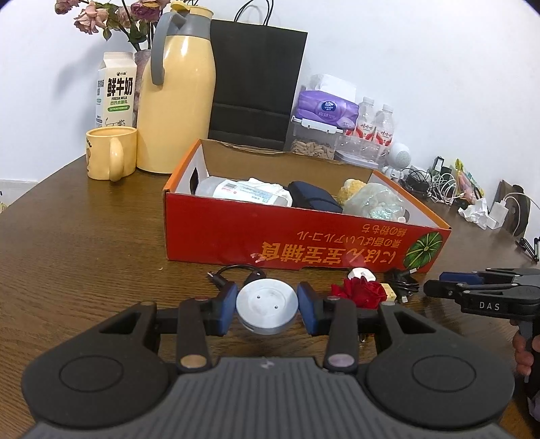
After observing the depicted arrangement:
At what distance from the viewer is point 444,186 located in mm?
672

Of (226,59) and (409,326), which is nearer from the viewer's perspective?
(409,326)

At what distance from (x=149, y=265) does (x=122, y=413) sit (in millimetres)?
197

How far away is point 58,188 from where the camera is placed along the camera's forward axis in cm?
30.1

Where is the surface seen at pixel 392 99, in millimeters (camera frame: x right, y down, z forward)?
(366, -374, 614)

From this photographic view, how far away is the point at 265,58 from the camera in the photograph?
456 mm

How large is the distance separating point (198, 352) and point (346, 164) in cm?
43.5

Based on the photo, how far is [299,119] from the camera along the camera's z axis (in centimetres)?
51.2

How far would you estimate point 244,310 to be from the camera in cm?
13.8

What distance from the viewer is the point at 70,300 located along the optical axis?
6.02 inches

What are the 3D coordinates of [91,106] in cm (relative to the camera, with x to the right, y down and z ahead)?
(-50.7, -34.2, 52.9)

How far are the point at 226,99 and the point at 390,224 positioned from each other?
1.432 ft

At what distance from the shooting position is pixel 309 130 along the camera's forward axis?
523 mm

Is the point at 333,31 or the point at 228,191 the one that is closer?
the point at 228,191

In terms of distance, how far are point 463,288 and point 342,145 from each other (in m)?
0.524

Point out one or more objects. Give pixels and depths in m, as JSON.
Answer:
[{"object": "red box", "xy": [304, 236], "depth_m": 0.227}, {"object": "round silver disc", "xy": [267, 311], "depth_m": 0.137}]

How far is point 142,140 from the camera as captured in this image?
38.5 cm

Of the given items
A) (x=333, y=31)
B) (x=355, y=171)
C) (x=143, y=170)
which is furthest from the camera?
(x=333, y=31)
